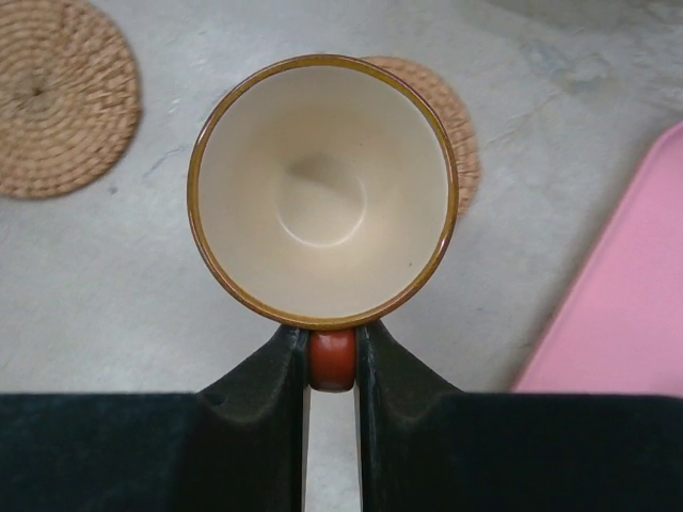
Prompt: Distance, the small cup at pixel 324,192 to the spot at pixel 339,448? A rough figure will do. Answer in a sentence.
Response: The real-world distance between the small cup at pixel 324,192 and the spot at pixel 339,448 is approximately 15 cm.

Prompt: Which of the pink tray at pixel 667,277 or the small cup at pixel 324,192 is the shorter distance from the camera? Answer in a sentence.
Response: The nearer to the camera, of the pink tray at pixel 667,277 and the small cup at pixel 324,192, is the small cup.

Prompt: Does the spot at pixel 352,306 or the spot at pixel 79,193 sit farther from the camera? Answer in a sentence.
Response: Measured from the camera, the farther of the spot at pixel 352,306 and the spot at pixel 79,193 is the spot at pixel 79,193.

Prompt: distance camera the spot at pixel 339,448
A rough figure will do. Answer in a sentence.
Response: Measured from the camera, the spot at pixel 339,448 is 23 cm away.

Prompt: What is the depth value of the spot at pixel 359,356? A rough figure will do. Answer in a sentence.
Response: The distance from the camera to the spot at pixel 359,356 is 11 cm.

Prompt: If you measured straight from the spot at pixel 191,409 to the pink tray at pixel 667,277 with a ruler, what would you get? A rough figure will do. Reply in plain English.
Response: Straight-line distance, the spot at pixel 191,409 to the pink tray at pixel 667,277: 26 cm.

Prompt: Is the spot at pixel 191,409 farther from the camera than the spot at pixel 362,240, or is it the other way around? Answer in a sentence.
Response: Between the spot at pixel 191,409 and the spot at pixel 362,240, the greater distance from the camera belongs to the spot at pixel 362,240.

